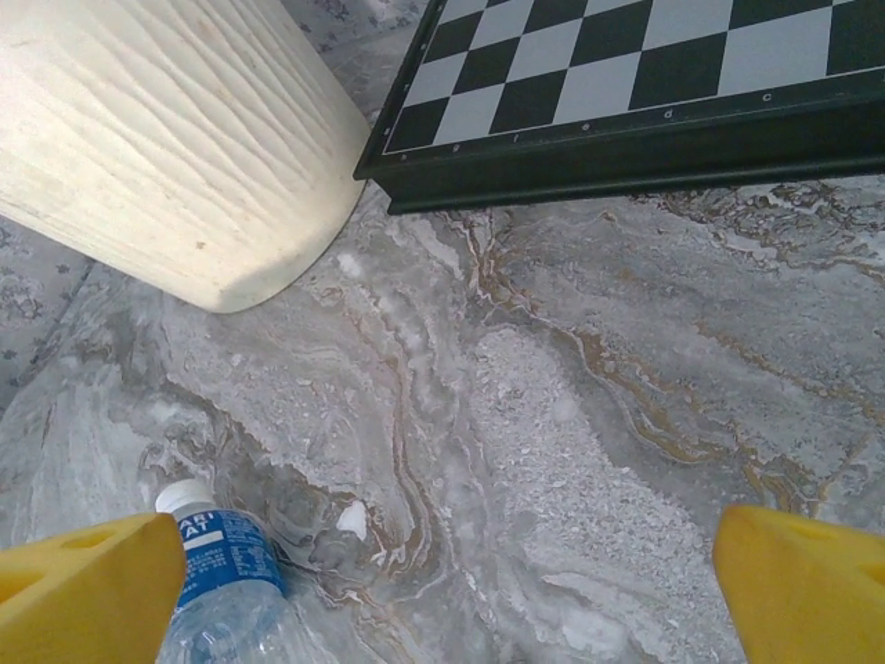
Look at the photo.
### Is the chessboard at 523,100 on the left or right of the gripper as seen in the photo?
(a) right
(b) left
a

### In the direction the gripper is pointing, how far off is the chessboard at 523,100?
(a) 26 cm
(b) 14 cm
a

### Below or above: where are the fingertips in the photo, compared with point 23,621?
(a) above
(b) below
a

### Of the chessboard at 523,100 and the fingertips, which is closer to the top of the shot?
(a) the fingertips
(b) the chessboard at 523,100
b

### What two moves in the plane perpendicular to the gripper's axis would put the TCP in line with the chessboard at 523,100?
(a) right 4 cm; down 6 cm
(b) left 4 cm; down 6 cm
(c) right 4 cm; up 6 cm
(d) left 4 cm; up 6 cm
c

